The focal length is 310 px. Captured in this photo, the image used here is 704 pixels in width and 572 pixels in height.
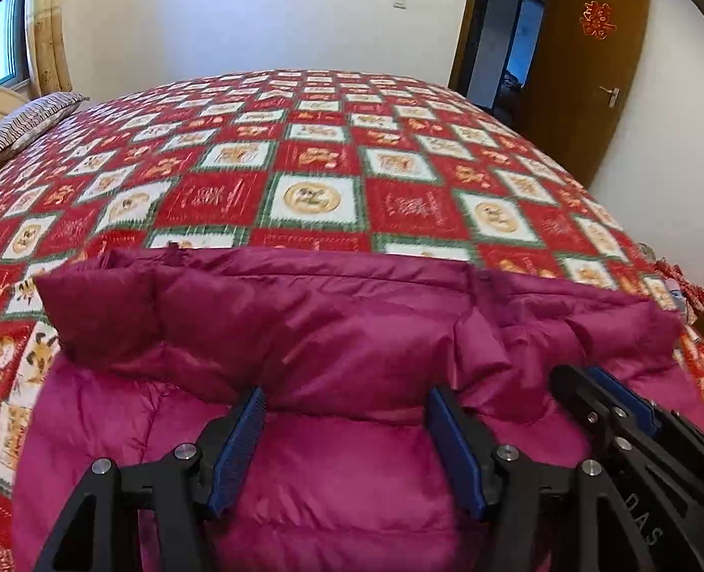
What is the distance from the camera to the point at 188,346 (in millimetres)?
118

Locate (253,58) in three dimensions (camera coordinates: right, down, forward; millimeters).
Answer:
(-603, -1450, 1492)

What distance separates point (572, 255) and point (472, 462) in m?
0.314

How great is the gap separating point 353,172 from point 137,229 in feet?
0.758

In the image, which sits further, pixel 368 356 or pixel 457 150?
pixel 457 150

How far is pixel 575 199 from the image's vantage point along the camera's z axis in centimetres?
40.5

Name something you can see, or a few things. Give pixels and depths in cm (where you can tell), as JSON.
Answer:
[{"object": "magenta puffer jacket", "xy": [342, 325], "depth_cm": 11.3}, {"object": "brown door", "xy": [588, 64]}, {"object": "striped pillow", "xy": [25, 124]}]

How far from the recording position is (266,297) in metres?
0.112

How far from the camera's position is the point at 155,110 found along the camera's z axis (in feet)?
1.761

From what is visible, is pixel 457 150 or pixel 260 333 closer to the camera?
pixel 260 333

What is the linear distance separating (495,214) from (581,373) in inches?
9.32

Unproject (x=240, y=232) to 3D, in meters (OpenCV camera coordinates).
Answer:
(-0.089, -0.044, 0.236)

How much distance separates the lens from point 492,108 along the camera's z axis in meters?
3.456

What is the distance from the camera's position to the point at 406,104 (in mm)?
606

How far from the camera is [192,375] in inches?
4.63

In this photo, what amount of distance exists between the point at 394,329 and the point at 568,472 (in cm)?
7.9

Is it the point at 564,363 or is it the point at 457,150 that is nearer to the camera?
the point at 564,363

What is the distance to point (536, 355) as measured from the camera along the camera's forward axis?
12.3cm
